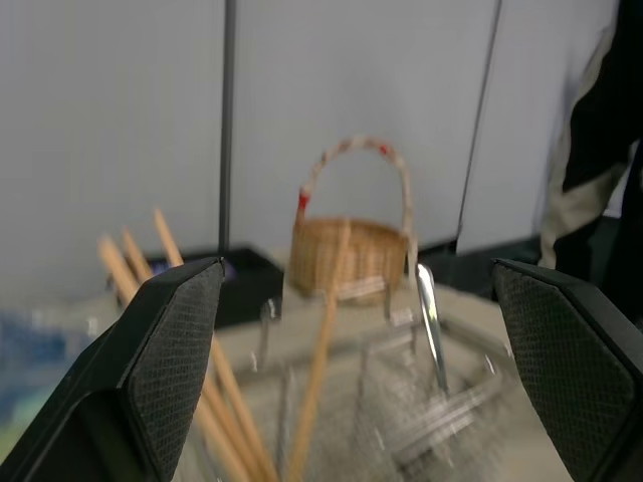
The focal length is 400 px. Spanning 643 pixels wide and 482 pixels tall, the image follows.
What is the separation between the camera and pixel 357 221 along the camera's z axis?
806 millimetres

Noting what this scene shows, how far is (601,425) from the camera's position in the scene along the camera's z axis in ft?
0.208

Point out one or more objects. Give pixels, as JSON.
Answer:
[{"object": "thin shiny metal spoon handle", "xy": [430, 326]}, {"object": "silver wire basket", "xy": [441, 412]}, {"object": "round woven wicker basket", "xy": [346, 256]}]

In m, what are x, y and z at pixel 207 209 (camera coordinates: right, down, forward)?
(-0.266, -0.077, 0.933)

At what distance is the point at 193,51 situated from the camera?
0.824 m

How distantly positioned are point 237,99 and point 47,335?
0.687 meters

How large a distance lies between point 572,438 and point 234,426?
0.515 ft

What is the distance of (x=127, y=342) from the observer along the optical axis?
6.2 centimetres

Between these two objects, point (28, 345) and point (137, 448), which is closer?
point (137, 448)

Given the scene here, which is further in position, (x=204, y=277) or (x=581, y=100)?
(x=581, y=100)

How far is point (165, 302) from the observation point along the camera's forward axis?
7.0 cm

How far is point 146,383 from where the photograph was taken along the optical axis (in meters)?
0.062

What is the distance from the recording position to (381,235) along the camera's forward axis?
0.761 metres

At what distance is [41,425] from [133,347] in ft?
0.048

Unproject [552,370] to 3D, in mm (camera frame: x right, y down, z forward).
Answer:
(45, 25, 77)

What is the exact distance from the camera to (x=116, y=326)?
0.215 feet

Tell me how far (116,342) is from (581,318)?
0.078m
